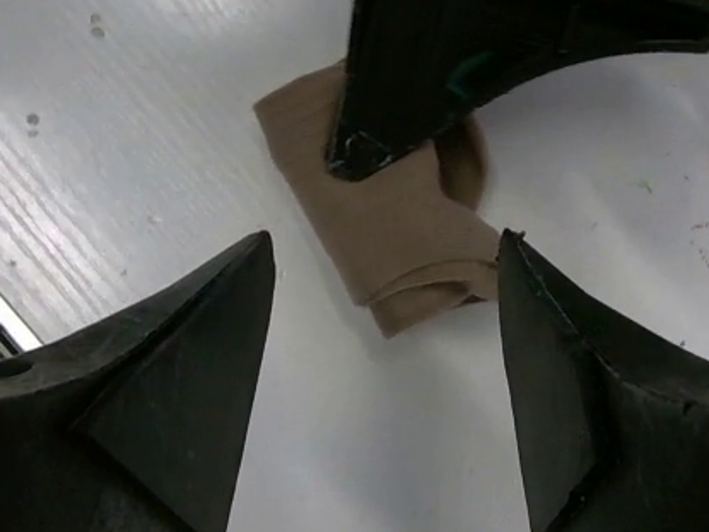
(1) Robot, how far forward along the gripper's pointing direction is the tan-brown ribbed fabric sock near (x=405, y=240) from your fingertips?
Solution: 1.6 in more.
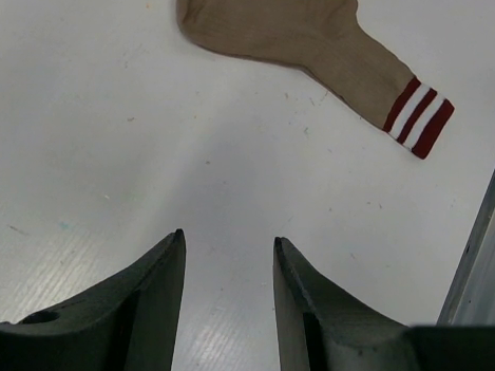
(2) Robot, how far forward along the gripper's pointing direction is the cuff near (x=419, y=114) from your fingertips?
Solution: 10.3 in more.
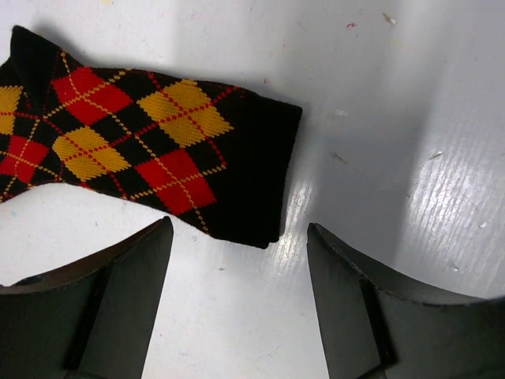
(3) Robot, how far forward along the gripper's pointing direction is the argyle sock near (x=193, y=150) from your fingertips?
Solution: 1.5 in more.
